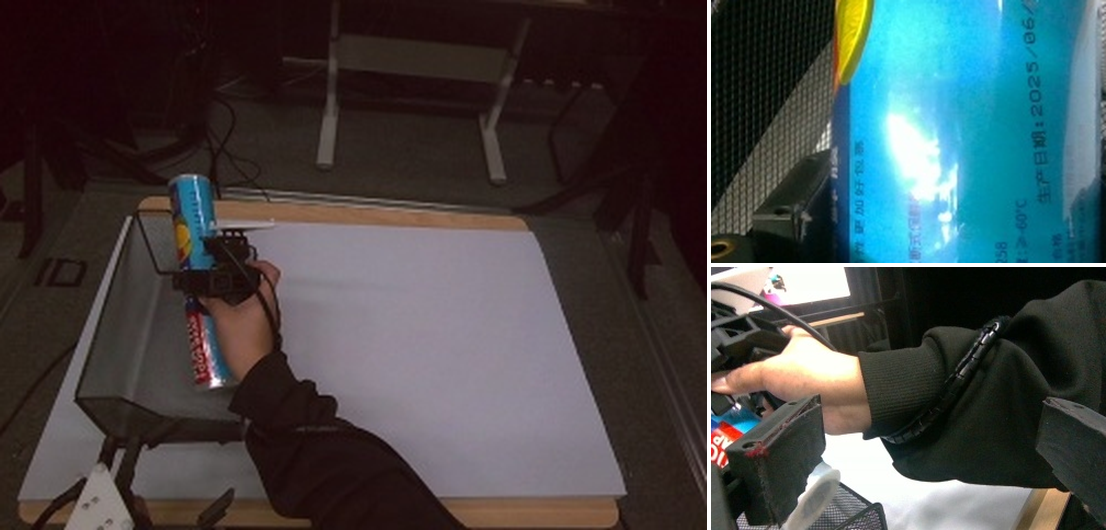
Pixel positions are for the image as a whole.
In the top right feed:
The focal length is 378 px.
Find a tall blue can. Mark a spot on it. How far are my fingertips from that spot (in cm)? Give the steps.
Where the fingertips would meet: pixel (946, 180), depth ≈ 11.2 cm
Tall blue can: pixel (966, 125), depth ≈ 6.2 cm
Ahead = object depth - fingertip depth = 6.2 - 11.2 = -5.0 cm
Right of the fingertips ≈ -0.1 cm
Down from the fingertips ≈ -1.2 cm
Straight-line distance = √(ahead² + right² + down²) = √((-5.0)² + (-0.1)² + (-1.2)²) = 5.1 cm
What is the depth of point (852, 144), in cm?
6.7
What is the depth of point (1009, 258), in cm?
6.3
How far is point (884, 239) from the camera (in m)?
0.064
